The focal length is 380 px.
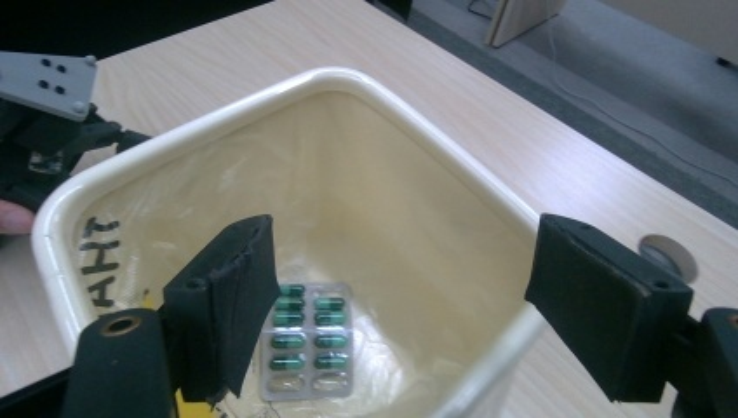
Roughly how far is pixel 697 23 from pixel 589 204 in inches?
49.74

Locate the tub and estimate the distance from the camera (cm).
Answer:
[261,105], 18.0 cm

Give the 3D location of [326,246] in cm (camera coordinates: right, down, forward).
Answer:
(-3.0, 2.7, 27.5)

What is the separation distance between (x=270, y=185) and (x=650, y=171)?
4.757ft

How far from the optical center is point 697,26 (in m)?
1.158

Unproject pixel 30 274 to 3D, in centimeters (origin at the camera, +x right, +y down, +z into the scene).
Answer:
(-24.8, 4.8, 27.6)

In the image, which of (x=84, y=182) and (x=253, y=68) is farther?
(x=253, y=68)

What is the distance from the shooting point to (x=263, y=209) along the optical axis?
0.231m

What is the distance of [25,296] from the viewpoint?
0.873 feet

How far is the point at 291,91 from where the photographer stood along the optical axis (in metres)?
0.185

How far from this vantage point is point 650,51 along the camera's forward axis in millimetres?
1668

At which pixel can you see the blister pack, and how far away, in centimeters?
(308, 340), 25.1 centimeters

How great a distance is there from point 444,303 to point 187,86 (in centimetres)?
34.8

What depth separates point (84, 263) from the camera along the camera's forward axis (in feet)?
0.469

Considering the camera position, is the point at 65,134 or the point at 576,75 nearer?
the point at 65,134

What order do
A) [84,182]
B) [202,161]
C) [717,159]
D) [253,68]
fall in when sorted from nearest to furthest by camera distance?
1. [84,182]
2. [202,161]
3. [253,68]
4. [717,159]

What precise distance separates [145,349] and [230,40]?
473 mm

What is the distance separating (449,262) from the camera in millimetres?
210

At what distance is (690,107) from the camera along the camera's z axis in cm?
147.1
